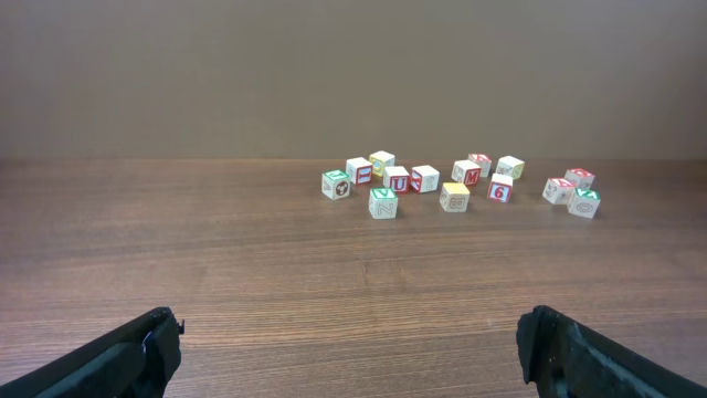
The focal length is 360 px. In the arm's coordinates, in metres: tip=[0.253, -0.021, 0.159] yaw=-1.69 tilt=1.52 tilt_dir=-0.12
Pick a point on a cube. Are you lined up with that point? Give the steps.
Cube: at (455, 191)
Spot straight below the gripper: below the image
Error right in the image ≈ 0.147 m
Error up in the image ≈ 0.363 m
Image right, in the arm's axes = (cos(yaw), sin(yaw)) = (cos(-1.69), sin(-1.69)) = (-0.119, -0.993)
Image up, in the arm's axes = (-sin(yaw), cos(yaw)) = (0.993, -0.119)
Move = error right × image right + error up × image up = 0.147 × (-0.119, -0.993) + 0.363 × (0.993, -0.119) = (0.343, -0.189) m
Target = tip + move = (0.253, -0.021) + (0.343, -0.189) = (0.596, -0.210) m
Distance to move = √(0.343² + (-0.189)²) = 0.392 m
Lined up (within 0.02 m)? 0.392 ≥ 0.02, so no
